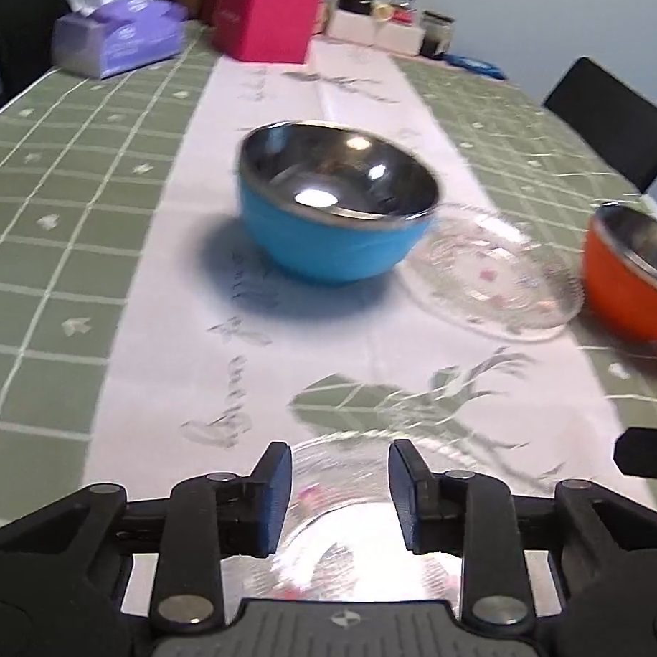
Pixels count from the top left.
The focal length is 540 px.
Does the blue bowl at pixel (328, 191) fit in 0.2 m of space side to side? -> yes
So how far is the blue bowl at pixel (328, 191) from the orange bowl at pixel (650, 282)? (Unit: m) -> My estimate is 0.230 m.
